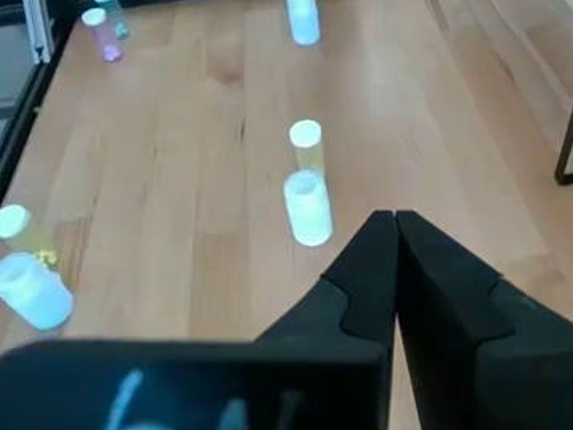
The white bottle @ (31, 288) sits 0.360 meters from the camera.
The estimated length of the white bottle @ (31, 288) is 0.067 meters.
